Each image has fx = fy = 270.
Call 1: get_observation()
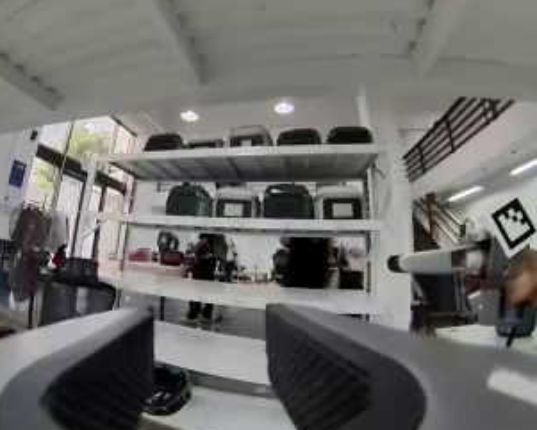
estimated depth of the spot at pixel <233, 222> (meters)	1.4
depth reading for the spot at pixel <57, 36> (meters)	1.5
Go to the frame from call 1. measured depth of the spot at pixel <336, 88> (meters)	2.1
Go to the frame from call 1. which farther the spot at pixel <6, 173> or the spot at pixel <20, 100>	spot at pixel <6, 173>
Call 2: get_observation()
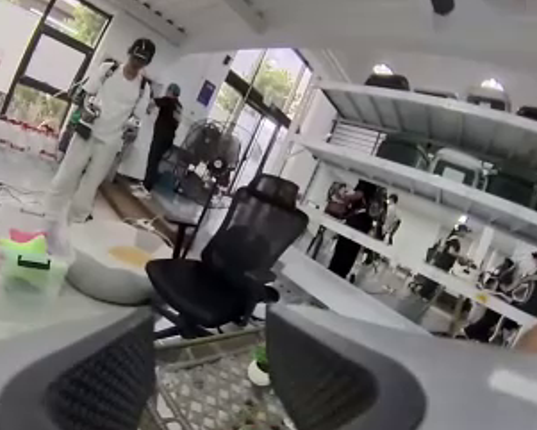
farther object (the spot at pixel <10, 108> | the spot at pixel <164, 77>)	spot at pixel <164, 77>
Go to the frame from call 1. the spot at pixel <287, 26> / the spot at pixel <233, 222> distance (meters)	1.5
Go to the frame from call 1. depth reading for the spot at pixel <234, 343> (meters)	1.8
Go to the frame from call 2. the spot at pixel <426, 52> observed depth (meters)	1.9
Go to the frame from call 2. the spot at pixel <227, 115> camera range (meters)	5.4
